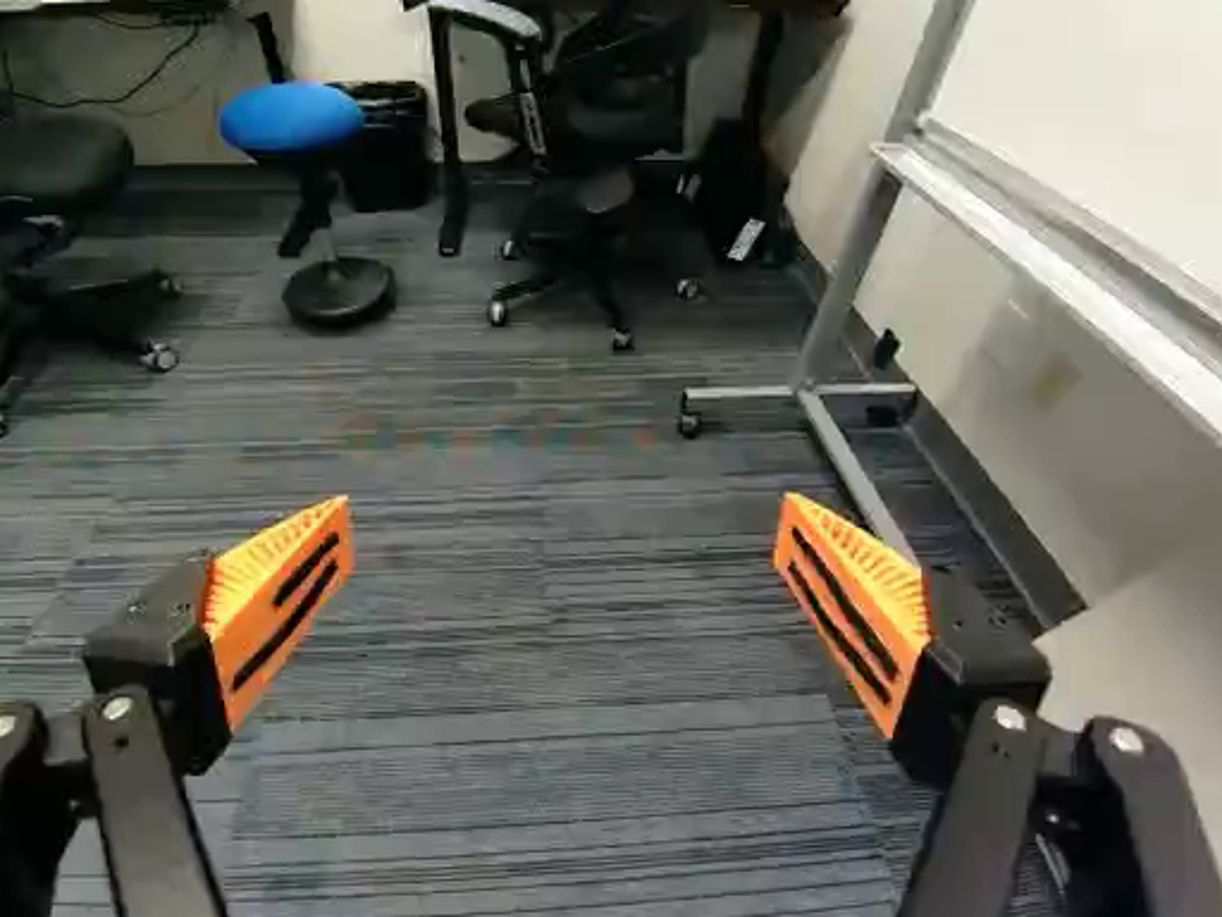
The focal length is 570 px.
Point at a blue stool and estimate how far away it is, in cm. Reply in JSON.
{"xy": [294, 127], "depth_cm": 124.7}
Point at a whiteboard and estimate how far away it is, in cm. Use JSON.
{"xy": [1120, 70], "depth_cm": 58.0}
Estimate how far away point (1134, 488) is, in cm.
83.2
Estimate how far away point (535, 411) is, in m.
1.396
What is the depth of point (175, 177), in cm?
230.4
